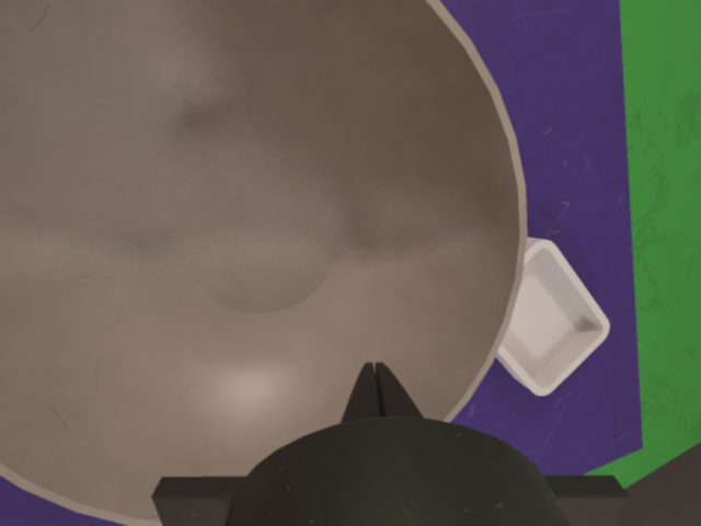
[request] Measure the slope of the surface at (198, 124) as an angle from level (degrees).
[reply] 36
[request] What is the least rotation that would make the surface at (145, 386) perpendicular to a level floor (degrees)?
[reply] 37
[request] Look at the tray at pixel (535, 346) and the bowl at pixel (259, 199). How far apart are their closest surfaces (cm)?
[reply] 3.7
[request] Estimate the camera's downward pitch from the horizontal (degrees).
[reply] 74
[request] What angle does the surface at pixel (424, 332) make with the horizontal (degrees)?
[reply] 58
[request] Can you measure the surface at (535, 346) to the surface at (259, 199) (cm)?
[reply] 18.7
